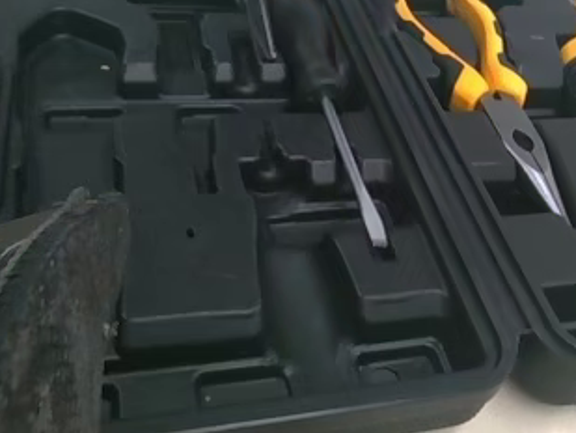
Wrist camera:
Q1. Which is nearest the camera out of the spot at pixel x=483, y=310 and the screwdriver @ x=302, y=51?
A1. The spot at pixel x=483, y=310.

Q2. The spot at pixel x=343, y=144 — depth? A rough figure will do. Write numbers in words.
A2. Twenty-seven centimetres.

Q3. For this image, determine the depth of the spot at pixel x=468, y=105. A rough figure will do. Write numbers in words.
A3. Thirty centimetres.

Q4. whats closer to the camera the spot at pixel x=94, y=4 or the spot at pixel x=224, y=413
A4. The spot at pixel x=224, y=413.

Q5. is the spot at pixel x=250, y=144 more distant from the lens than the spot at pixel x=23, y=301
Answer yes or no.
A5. Yes.

